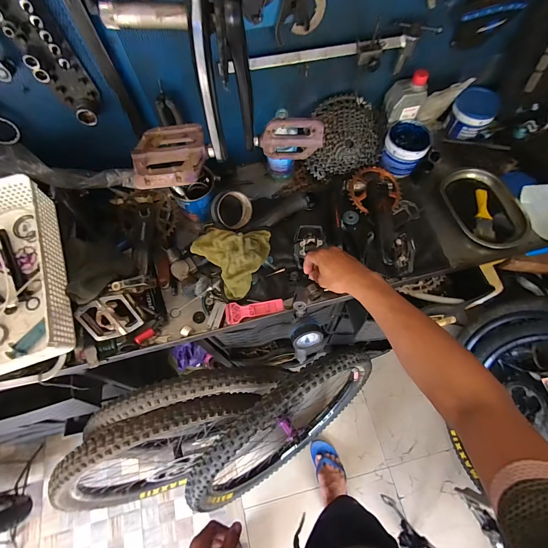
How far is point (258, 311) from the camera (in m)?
0.619
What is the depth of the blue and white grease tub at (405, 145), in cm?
74.7
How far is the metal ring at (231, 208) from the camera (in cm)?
68.9
